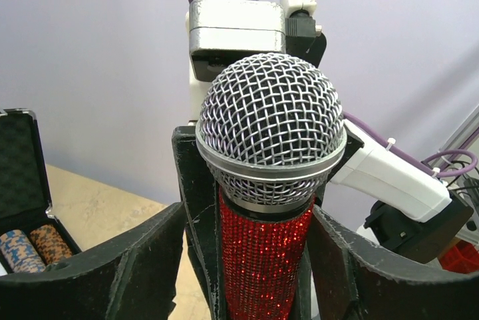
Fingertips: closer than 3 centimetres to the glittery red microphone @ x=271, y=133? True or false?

False

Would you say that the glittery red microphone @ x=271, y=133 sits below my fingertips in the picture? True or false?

False

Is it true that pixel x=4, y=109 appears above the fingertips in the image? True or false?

True

